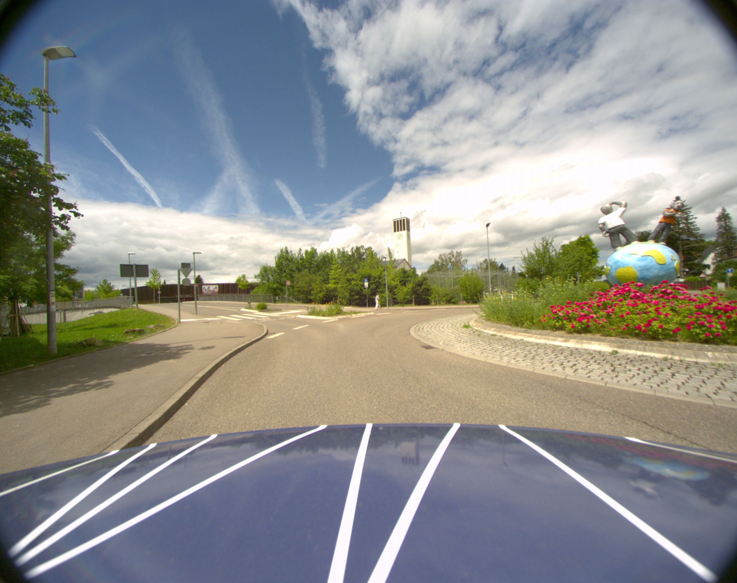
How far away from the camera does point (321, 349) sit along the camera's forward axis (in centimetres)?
818

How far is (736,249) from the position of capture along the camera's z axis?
57.0m

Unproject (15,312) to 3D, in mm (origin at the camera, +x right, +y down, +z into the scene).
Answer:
(-16889, 871, 12318)

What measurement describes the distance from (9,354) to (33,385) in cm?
451

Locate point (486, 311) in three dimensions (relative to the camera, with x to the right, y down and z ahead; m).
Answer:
(4.71, 0.68, 10.43)

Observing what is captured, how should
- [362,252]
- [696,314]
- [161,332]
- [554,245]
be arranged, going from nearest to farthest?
[696,314] → [161,332] → [554,245] → [362,252]

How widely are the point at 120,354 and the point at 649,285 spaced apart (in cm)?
1690

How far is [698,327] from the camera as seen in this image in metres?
5.40

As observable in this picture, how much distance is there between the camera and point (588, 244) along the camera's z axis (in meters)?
36.3

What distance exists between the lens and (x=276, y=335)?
452 inches

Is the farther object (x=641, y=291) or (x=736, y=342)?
(x=641, y=291)

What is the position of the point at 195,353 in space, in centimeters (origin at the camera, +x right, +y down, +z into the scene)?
(-511, 172, 758)

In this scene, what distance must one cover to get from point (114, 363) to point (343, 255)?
121 ft

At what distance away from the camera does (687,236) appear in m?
71.3

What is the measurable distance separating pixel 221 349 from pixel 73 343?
6268 mm

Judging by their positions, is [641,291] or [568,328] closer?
[568,328]

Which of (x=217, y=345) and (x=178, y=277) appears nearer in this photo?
(x=217, y=345)

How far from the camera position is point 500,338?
8.24m

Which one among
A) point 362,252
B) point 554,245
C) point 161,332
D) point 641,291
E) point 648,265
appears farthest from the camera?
point 362,252

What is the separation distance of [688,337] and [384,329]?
9047mm

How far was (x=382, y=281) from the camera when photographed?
29.0 metres

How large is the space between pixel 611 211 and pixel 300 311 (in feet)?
73.0

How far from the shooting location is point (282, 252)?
137 feet
